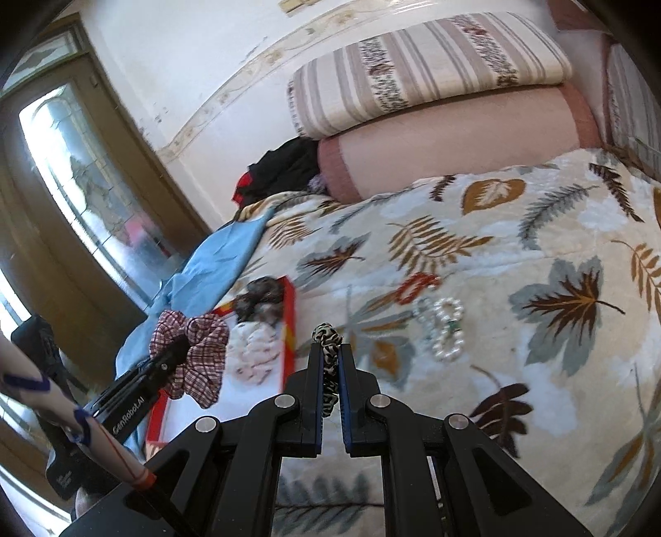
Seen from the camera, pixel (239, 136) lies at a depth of ninety-two centimetres.
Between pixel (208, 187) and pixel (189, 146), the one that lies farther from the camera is pixel (208, 187).
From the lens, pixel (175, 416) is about thirty-one centimetres away.
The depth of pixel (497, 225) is thirty-one centimetres.
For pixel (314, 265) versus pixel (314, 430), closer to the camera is pixel (314, 430).
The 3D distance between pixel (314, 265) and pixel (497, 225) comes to thirty-two centimetres.
